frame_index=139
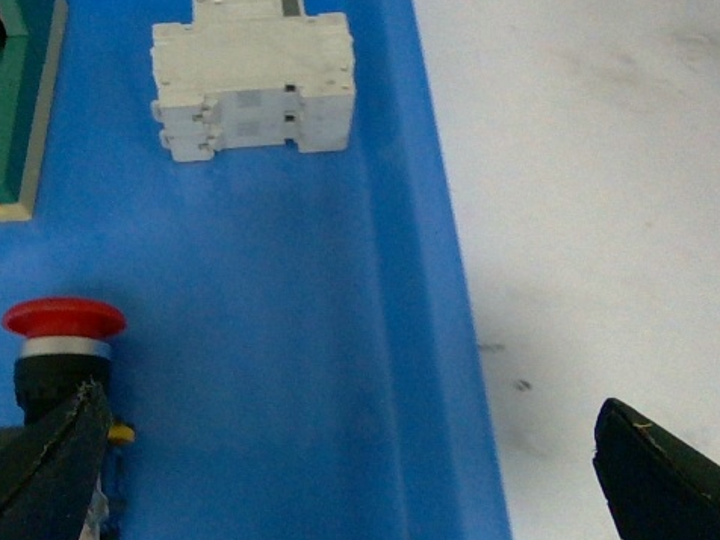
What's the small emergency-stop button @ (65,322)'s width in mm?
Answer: 12 millimetres
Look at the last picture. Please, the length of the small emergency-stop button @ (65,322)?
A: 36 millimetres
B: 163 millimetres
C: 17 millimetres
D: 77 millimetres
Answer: A
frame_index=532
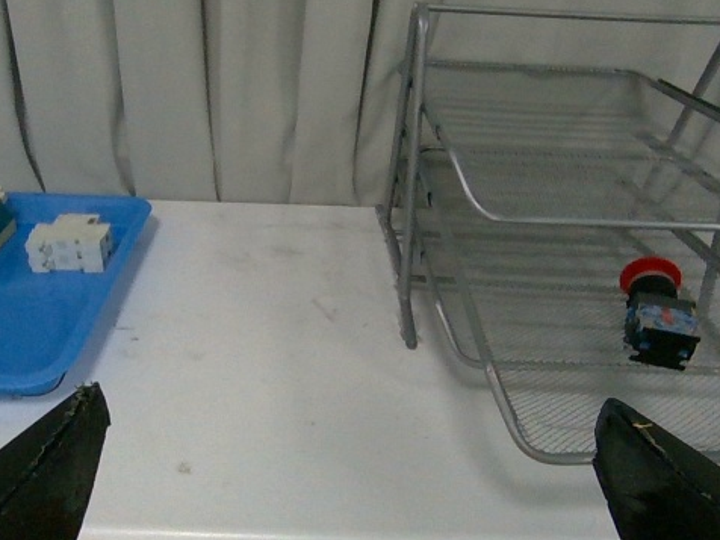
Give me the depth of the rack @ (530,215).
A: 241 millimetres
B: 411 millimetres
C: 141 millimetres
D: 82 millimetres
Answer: B
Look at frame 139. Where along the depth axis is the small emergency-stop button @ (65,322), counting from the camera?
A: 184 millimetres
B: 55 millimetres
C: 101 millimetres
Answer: A
